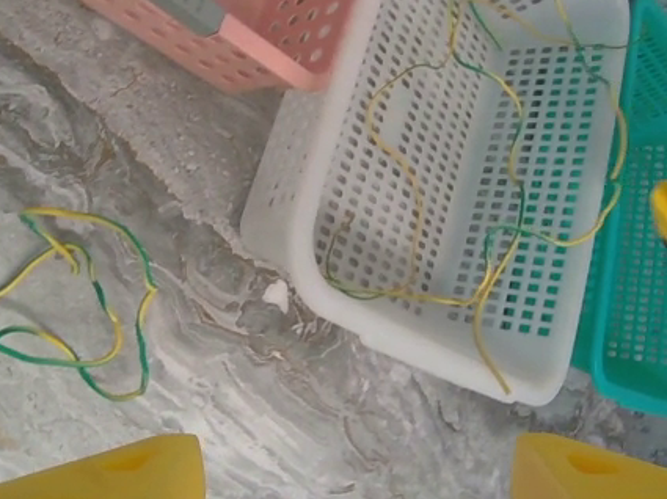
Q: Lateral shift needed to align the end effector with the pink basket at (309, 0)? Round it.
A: left 1 in
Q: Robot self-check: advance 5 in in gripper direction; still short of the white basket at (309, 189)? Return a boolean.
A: true
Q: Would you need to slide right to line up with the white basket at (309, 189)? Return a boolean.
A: false
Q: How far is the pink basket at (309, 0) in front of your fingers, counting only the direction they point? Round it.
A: 12 in
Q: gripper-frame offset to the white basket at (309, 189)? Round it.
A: left 1 in, down 1 in and forward 7 in
